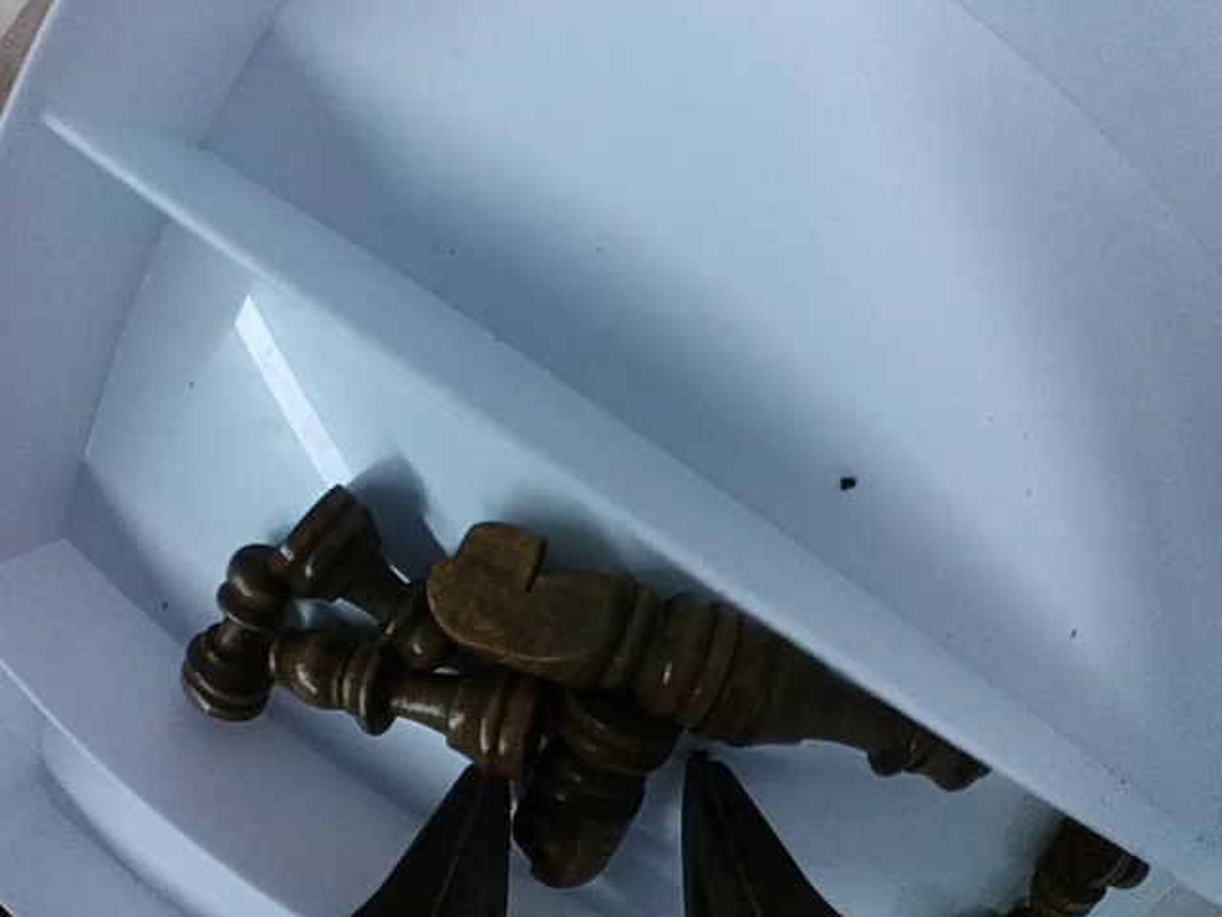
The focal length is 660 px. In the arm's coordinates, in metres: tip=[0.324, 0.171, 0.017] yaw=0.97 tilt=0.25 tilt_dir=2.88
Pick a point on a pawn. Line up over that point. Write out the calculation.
Pawn: at (583, 797)
Spot straight below the gripper: (596, 792)
Offset right in the image ≈ -0.001 m
Offset up in the image ≈ 0.008 m
Image right, in the arm's axes = (cos(yaw), sin(yaw)) = (cos(0.97), sin(0.97)) = (0.565, 0.825)
Image up, in the arm's axes = (-sin(yaw), cos(yaw)) = (-0.825, 0.565)
Move = offset right × image right + offset up × image up = -0.001 × (0.565, 0.825) + 0.008 × (-0.825, 0.565) = (-0.007, 0.004) m
Goal = tip + move = (0.324, 0.171) + (-0.007, 0.004) = (0.317, 0.175) m
Length of the move = √((-0.007)² + 0.004²) = 0.008 m
Lined up before moving (within 0.02 m)? 0.008 < 0.02, so yes
